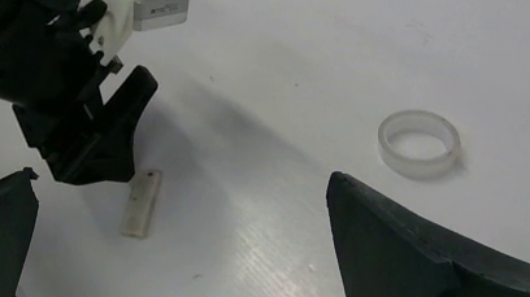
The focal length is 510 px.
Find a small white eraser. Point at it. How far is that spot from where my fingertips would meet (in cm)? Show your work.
Where the fingertips would meet: pixel (179, 185), depth: about 14.9 cm
Small white eraser: pixel (146, 182), depth: about 42.2 cm
Forward = object depth - fingertip depth = 42.2 - 14.9 = 27.3 cm
Right of the fingertips: about -3.8 cm
Down from the fingertips: about 3.3 cm
Straight-line distance = sqrt(forward^2 + right^2 + down^2) = sqrt(27.3^2 + (-3.8)^2 + 3.3^2) = 27.8 cm
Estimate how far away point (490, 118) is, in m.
0.373
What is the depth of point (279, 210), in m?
0.381
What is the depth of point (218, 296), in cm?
36.0
